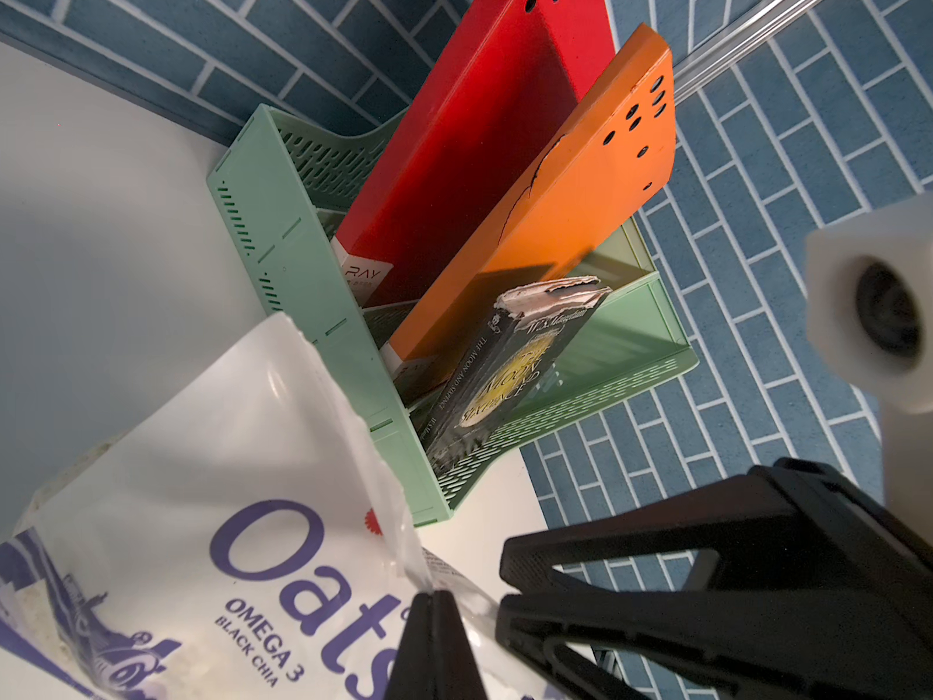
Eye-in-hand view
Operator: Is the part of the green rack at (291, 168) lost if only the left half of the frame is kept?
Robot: no
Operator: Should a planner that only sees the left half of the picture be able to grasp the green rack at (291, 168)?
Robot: yes
